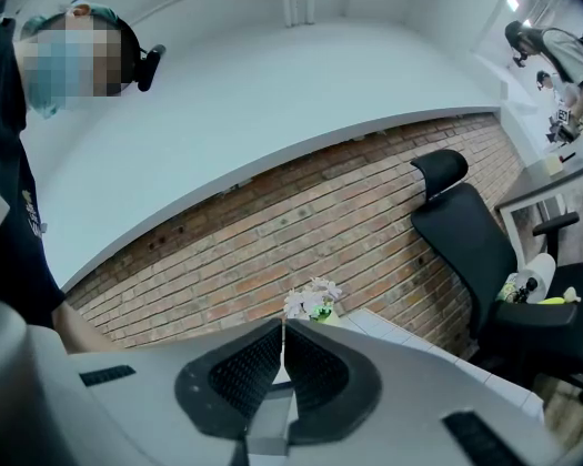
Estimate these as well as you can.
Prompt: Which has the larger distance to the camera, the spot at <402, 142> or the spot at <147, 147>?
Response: the spot at <402, 142>

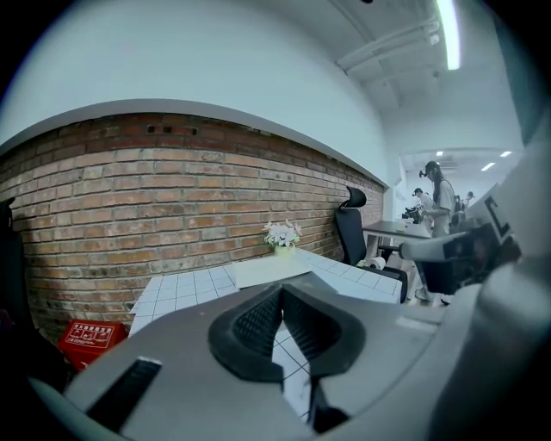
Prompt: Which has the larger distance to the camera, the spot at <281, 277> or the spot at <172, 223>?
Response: the spot at <172, 223>

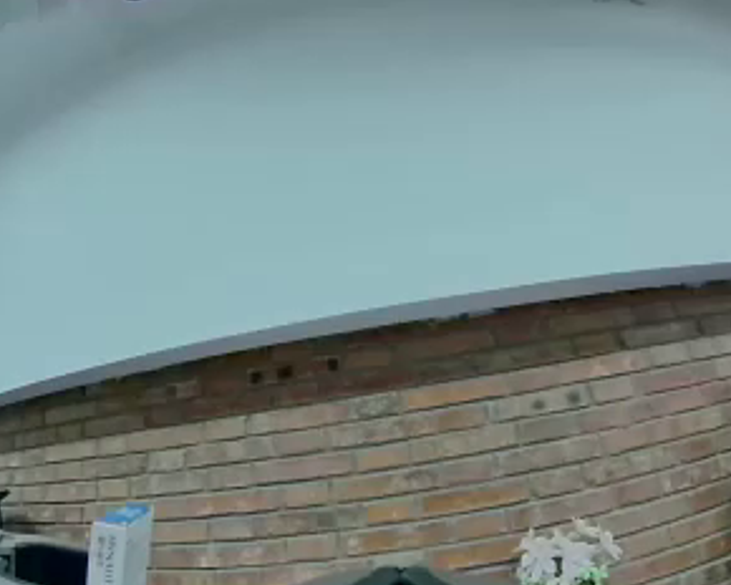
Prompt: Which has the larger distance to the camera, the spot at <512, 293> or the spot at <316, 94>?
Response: the spot at <316, 94>

